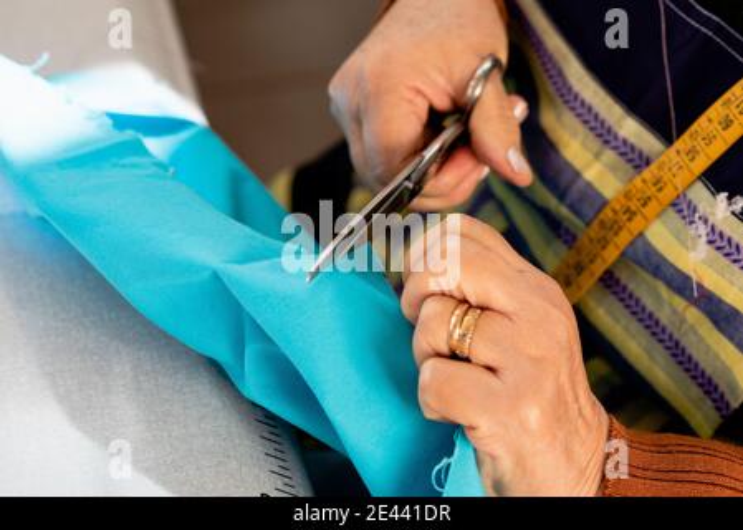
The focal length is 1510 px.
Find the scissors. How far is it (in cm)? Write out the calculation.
Position in the image: (411, 173)
Edge pixels: (308, 282), (503, 67)
Apparent size = √((503 − 308)² + (282 − 67)²) = 290 px
Physical size ≈ 13.3 cm
Depth = focal length × physical size / apparent size = 1510 × 13.3 / 290 = 69.3 cm
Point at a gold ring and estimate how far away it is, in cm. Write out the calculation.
Position in the image: (462, 328)
Edge pixels: (459, 356), (467, 303)
Apparent size = √((467 − 459)² + (356 − 303)²) = 54 px
Physical size ≈ 2.1 cm
Depth = focal length × physical size / apparent size = 1510 × 2.1 / 54 = 58.7 cm
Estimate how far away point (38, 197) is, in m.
0.646
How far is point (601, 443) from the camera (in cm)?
63.2
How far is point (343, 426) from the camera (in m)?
0.608
